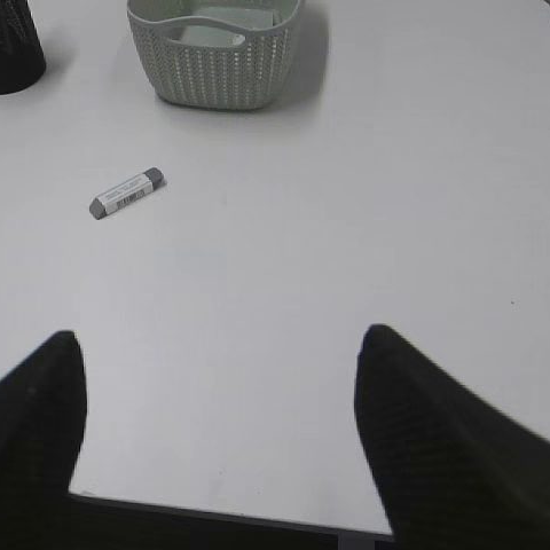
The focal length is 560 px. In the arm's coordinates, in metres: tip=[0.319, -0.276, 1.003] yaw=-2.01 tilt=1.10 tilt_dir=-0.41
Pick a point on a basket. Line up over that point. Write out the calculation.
Basket: at (212, 54)
Going straight down, the gripper lands: below the image
Offset right in the image ≈ -0.012 m
Offset up in the image ≈ 0.361 m
Image right, in the arm's axes = (cos(yaw), sin(yaw)) = (cos(-2.01), sin(-2.01)) = (-0.425, -0.905)
Image up, in the arm's axes = (-sin(yaw), cos(yaw)) = (0.905, -0.425)
Move = offset right · image right + offset up · image up = -0.012 · (-0.425, -0.905) + 0.361 · (0.905, -0.425) = (0.332, -0.143) m
New position = tip + move = (0.319, -0.276) + (0.332, -0.143) = (0.651, -0.419) m
Distance to move = √(0.332² + (-0.143)²) = 0.361 m
Lined up before the move (within 0.02 m)? 0.361 ≥ 0.02, so no
